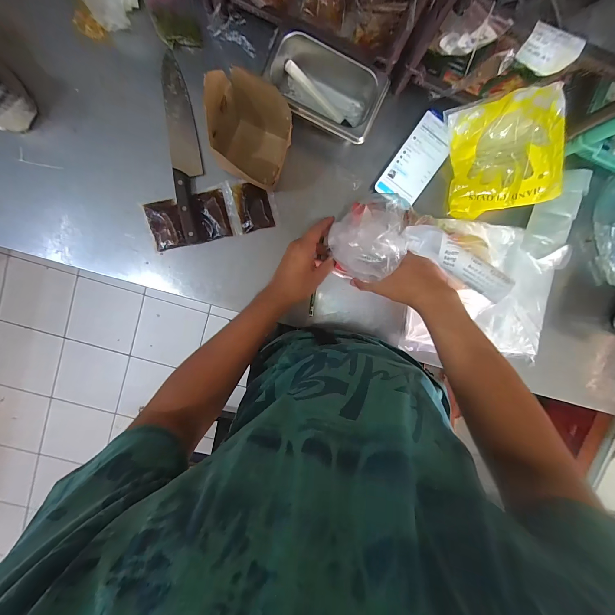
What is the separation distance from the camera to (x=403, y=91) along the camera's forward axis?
0.482 metres

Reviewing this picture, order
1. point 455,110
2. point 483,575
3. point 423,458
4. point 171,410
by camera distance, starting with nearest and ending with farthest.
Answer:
point 483,575 → point 423,458 → point 171,410 → point 455,110

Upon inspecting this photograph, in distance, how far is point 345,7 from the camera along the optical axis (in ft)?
1.443

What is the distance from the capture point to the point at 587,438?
0.622 m

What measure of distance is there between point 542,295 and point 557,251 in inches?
3.05

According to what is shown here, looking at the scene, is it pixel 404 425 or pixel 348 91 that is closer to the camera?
pixel 404 425

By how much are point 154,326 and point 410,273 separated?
54.48 inches

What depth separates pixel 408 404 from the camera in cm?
30.4

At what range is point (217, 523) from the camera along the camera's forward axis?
0.170 meters

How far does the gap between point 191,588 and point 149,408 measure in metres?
0.220

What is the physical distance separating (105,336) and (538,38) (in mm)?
1745

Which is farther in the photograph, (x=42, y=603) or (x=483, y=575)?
(x=483, y=575)

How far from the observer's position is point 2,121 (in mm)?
418

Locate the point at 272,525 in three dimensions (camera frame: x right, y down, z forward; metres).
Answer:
(-0.021, 0.130, 0.173)

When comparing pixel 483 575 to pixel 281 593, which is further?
pixel 483 575

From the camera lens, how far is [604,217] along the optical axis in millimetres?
508

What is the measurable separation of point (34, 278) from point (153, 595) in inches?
67.44

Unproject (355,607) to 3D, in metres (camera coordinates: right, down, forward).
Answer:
(0.024, 0.150, 0.144)

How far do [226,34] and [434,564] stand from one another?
68.1 cm

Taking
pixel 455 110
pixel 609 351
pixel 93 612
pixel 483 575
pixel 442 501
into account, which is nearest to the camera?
pixel 93 612

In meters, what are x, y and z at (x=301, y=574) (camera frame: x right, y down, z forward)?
(-0.003, 0.142, 0.154)

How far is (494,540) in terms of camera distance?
7.43 inches

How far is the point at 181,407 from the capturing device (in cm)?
32.7
